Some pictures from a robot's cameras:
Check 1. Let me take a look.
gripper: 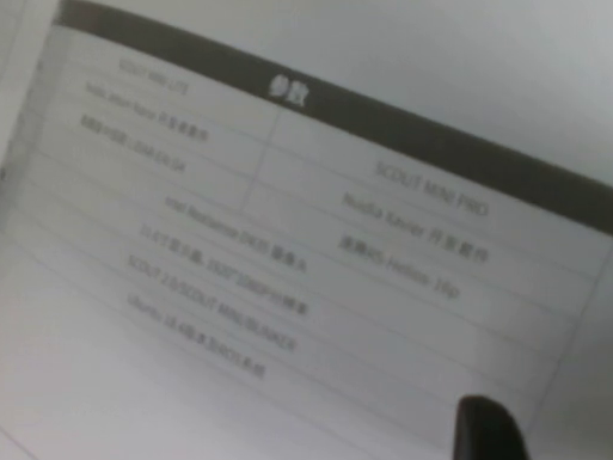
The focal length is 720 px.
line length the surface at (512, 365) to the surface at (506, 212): 2.8 cm
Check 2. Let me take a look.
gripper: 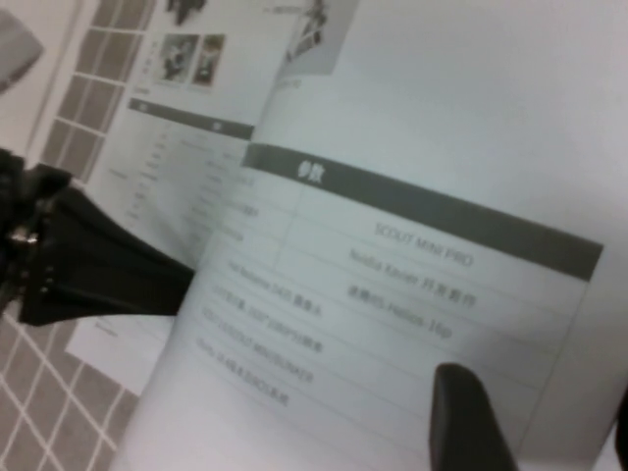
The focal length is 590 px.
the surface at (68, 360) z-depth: 37.2 cm
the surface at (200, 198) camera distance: 30.8 cm
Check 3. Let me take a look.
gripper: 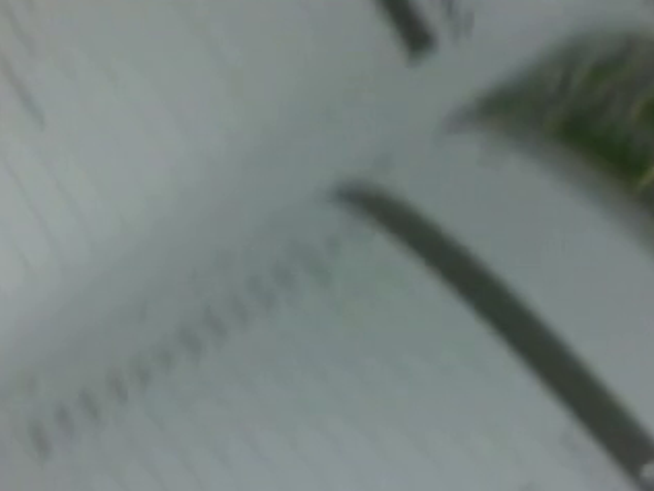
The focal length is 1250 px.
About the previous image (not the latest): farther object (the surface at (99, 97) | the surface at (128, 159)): the surface at (99, 97)
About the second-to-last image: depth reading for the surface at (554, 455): 13.2 cm
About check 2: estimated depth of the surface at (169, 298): 27.2 cm
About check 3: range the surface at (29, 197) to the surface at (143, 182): 2.6 cm
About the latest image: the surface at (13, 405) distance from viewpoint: 24.1 cm
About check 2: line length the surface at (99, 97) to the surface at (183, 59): 11.2 cm
